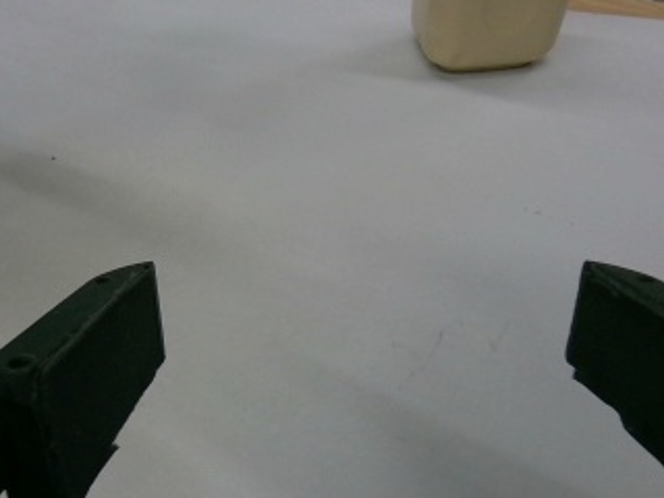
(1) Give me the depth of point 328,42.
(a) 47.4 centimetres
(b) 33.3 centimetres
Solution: (b)
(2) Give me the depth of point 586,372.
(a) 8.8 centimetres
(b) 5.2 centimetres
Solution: (a)
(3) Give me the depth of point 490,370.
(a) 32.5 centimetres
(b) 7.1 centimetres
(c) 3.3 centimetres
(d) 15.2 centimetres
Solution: (d)
